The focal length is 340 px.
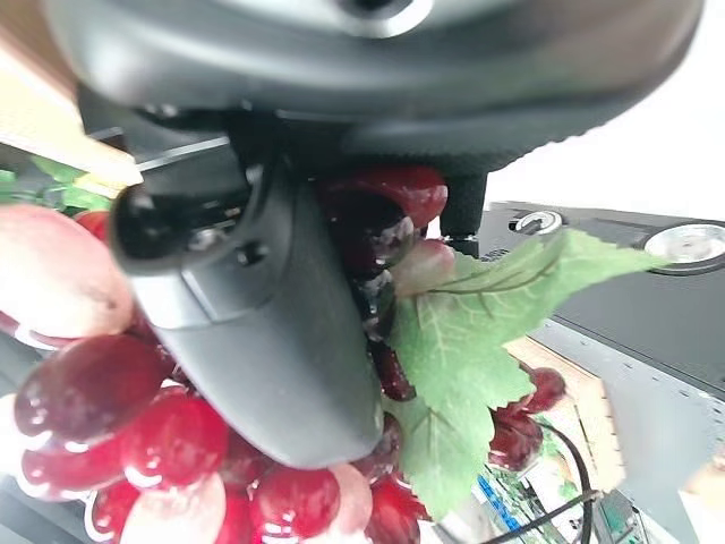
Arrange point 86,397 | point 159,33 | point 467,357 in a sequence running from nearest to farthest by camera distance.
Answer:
point 159,33, point 86,397, point 467,357

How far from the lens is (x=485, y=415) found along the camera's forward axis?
0.12 meters

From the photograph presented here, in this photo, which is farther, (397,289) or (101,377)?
(397,289)

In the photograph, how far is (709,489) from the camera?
1.432 feet

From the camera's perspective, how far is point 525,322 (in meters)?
0.11

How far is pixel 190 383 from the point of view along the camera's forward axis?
9.2 cm

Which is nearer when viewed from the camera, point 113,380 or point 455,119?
point 455,119

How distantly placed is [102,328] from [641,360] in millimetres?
696

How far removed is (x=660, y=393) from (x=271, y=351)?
0.71 meters

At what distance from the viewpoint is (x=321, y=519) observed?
91mm

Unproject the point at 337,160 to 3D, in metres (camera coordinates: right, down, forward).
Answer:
(-0.005, -0.027, 0.074)

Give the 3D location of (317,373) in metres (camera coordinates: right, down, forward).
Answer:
(-0.009, 0.019, 0.072)

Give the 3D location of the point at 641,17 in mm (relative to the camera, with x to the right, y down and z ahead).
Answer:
(38, -36, 45)

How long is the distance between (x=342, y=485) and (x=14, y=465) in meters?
0.08

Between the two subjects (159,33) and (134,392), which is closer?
(159,33)

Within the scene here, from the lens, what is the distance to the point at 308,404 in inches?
2.89

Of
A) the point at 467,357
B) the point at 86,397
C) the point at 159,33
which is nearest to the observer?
the point at 159,33

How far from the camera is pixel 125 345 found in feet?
0.27

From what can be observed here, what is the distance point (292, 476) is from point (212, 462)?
22 millimetres

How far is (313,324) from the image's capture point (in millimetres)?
68

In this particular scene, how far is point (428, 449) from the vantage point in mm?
121

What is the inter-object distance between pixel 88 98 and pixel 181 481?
0.08 metres
